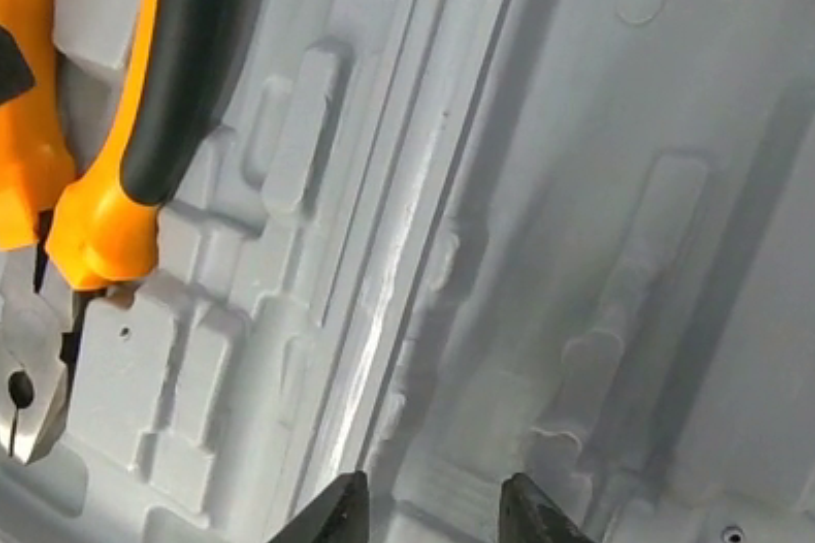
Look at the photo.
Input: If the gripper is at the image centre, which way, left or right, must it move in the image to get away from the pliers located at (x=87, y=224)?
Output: Right
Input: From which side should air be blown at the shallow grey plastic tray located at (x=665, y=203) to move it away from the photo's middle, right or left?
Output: Left
